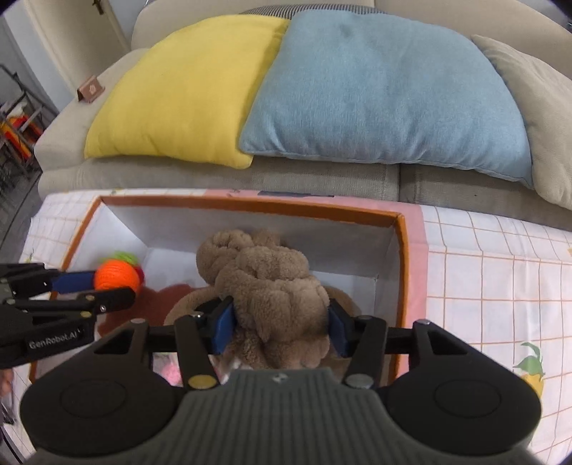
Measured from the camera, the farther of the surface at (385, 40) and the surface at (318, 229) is the surface at (385, 40).
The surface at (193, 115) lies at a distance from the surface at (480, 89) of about 39.5cm.
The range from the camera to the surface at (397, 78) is 26.5cm.
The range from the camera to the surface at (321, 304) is 12.3cm.
